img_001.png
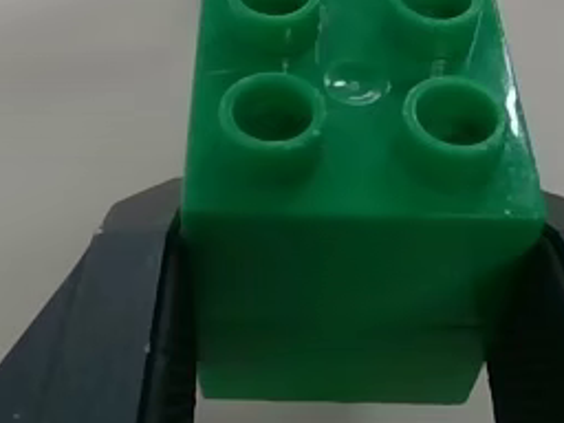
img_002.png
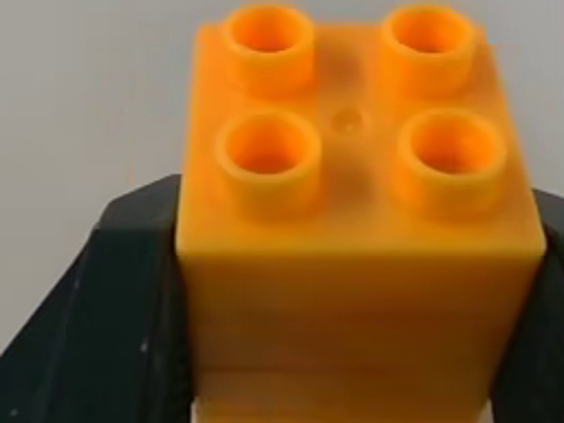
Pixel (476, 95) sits 85 mm from the camera.
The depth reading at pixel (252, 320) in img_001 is 89 mm.
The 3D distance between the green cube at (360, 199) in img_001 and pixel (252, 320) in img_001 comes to 19 mm.
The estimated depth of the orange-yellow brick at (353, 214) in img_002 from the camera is 76 mm.
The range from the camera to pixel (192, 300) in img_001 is 85 mm.
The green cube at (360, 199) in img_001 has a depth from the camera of 78 mm.
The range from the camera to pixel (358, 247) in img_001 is 80 mm.
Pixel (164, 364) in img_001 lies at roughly 68 mm from the camera.
